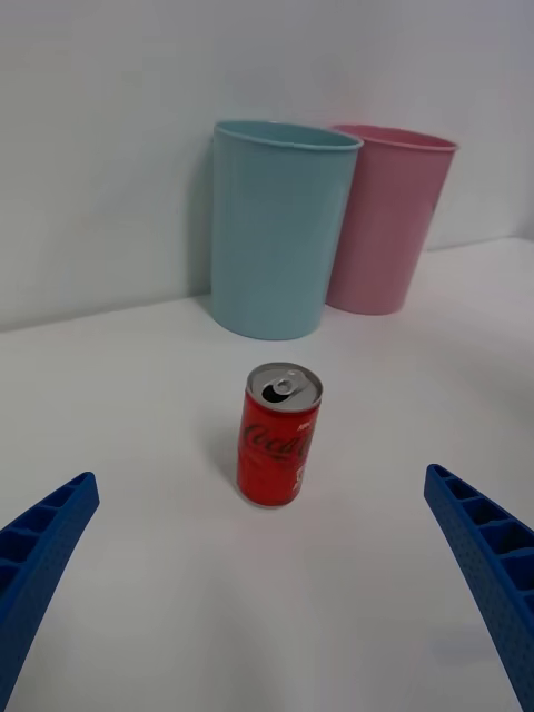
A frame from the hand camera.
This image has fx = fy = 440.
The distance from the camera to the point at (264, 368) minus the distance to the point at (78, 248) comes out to -18.4 centimeters.
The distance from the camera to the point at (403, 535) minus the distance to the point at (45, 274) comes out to -17.4 centimeters.
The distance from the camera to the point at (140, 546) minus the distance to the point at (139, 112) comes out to -16.2 centimeters.
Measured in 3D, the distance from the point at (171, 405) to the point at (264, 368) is 14.6 centimeters.
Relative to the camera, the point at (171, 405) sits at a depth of 42.3 centimeters.
